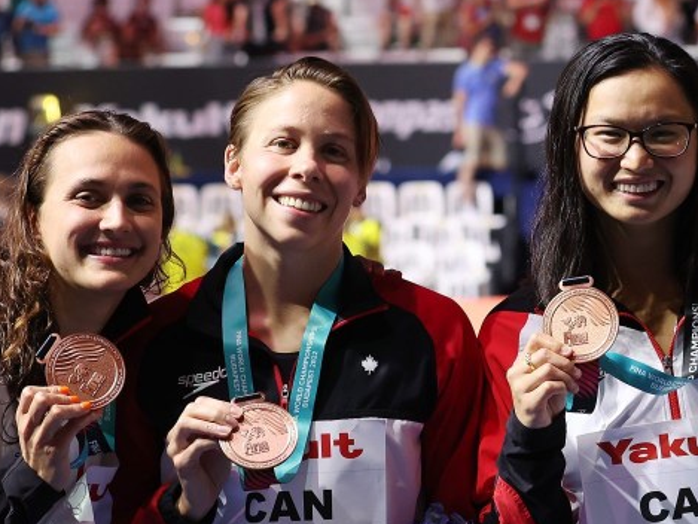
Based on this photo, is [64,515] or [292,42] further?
[292,42]

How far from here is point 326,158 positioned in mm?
2610

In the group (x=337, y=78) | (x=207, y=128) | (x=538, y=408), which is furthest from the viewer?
(x=207, y=128)

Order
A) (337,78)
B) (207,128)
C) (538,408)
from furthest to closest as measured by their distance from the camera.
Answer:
(207,128) > (337,78) > (538,408)

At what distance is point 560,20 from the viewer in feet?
45.4

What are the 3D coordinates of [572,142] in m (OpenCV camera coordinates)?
(0.37, -0.20, 2.49)

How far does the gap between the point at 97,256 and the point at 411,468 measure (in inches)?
25.7

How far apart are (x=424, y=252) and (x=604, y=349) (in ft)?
35.4

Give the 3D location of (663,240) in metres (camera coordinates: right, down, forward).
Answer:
(0.54, -0.04, 2.55)

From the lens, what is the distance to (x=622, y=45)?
8.10ft

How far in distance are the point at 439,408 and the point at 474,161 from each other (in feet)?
35.0

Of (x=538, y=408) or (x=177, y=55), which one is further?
(x=177, y=55)

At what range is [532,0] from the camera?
46.1 feet

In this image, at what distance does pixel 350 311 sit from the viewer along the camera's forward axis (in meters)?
2.63

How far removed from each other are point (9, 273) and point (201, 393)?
39cm

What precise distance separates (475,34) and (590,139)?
11.8 meters

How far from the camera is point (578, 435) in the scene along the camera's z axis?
243cm

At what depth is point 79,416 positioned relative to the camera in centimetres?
238

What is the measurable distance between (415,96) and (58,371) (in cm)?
1136

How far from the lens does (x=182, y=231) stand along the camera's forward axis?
1294 centimetres

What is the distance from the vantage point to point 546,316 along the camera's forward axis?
7.64 feet

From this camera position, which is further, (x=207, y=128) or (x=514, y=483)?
(x=207, y=128)

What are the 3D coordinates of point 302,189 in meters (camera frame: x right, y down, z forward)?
(-0.08, -0.12, 2.54)
